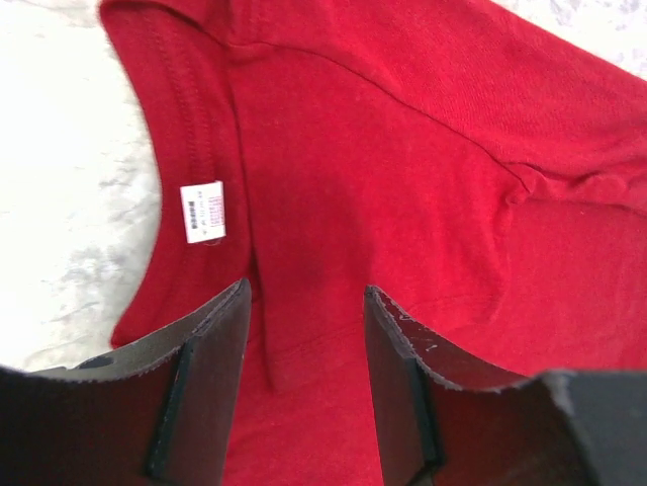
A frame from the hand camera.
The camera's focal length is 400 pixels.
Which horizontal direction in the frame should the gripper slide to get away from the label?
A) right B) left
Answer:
A)
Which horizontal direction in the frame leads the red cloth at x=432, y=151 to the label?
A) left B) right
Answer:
A)
